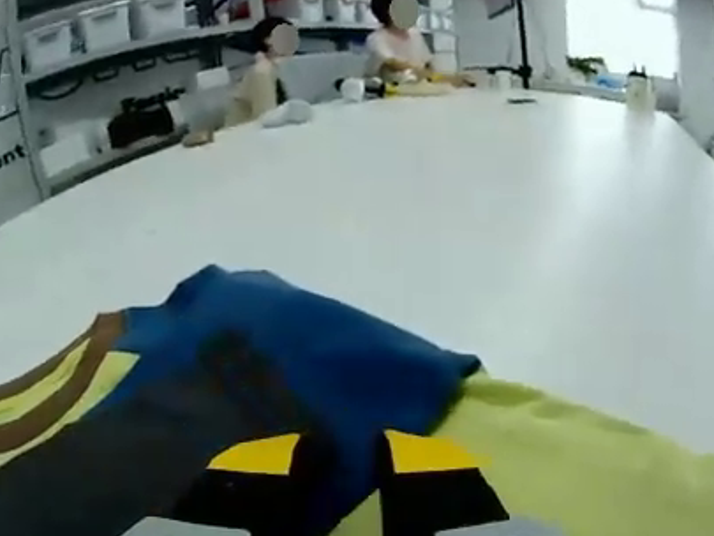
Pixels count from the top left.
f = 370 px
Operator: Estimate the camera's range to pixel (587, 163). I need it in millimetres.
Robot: 399
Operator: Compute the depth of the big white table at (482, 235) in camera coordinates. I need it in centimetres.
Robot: 25.4
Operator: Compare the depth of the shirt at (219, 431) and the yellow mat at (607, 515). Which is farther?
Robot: shirt
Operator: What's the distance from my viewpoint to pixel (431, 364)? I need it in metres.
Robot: 0.136
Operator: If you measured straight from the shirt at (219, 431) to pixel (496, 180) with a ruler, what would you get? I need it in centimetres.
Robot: 33.4
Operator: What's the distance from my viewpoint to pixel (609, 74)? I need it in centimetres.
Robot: 264.4
